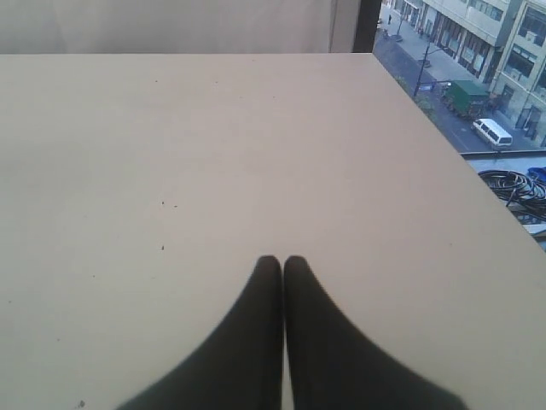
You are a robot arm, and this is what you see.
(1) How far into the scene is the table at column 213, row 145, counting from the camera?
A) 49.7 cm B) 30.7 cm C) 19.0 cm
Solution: A
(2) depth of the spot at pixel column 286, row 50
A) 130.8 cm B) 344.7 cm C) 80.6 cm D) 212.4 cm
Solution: C
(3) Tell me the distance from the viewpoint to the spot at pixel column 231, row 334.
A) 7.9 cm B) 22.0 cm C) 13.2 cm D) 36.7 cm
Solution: A
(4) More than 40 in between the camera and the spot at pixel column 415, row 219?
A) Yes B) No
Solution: B
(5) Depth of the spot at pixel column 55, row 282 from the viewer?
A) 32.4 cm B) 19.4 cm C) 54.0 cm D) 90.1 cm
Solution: A
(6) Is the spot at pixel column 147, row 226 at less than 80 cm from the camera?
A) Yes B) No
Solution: A
